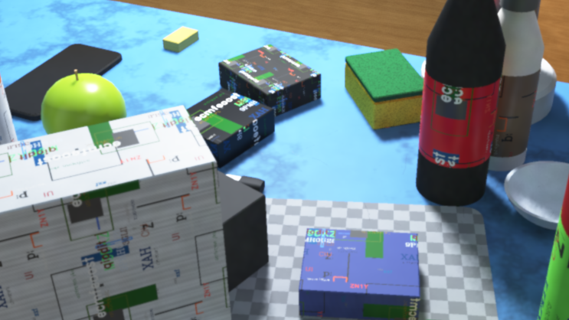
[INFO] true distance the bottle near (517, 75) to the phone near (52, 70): 50.1 cm
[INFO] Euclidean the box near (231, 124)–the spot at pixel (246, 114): 2.2 cm
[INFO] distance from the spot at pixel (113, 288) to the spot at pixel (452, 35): 32.5 cm
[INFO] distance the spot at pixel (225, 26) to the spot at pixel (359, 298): 51.2 cm
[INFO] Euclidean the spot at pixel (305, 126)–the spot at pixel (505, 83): 20.5 cm
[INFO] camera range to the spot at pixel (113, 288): 41.8 cm
